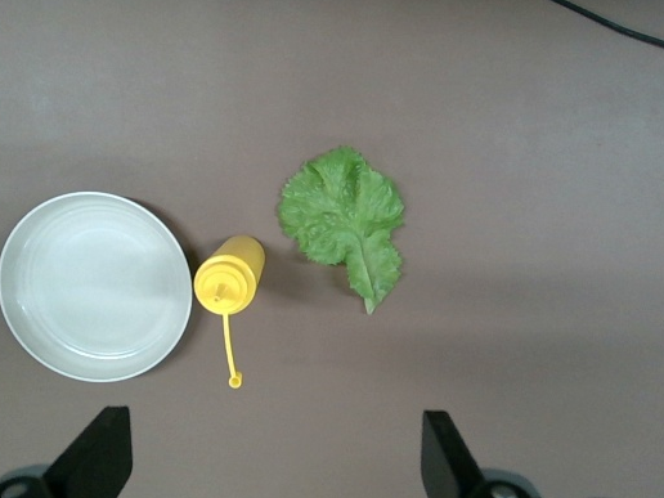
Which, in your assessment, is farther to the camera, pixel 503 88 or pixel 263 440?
pixel 263 440

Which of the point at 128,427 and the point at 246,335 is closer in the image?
the point at 128,427

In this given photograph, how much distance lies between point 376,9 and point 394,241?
0.763 ft

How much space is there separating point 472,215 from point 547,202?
0.258 feet

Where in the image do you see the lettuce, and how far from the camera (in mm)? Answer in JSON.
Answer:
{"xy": [342, 220], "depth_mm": 502}

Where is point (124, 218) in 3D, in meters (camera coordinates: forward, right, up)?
(0.502, -0.213, 0.032)

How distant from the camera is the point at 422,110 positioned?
50.5 centimetres

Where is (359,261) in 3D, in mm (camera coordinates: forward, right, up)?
(505, 28, -13)

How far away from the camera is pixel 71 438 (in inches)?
21.45

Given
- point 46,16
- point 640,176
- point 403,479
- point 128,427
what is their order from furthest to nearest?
point 403,479, point 640,176, point 46,16, point 128,427

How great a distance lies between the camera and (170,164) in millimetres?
503

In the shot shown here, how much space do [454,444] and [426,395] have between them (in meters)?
0.444

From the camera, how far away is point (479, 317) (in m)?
0.540

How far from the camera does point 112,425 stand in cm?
13.5

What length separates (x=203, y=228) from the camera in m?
0.515

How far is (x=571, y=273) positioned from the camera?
21.11 inches

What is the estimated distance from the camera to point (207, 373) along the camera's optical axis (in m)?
0.539

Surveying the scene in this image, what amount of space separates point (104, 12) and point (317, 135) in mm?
243
